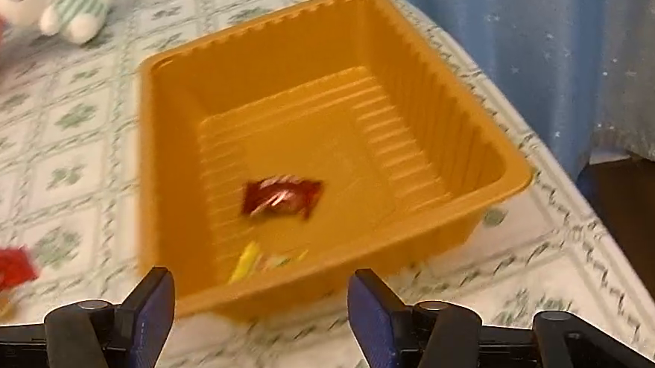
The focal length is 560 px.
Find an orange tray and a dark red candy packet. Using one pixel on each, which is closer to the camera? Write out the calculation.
Orange tray: pixel (330, 87), depth: about 46.8 cm
Dark red candy packet: pixel (276, 195), depth: about 37.1 cm
Comparison: 37.1 < 46.8
Answer: dark red candy packet
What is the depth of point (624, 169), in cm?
116.6
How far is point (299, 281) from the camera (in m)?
0.281
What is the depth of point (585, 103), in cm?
103.0
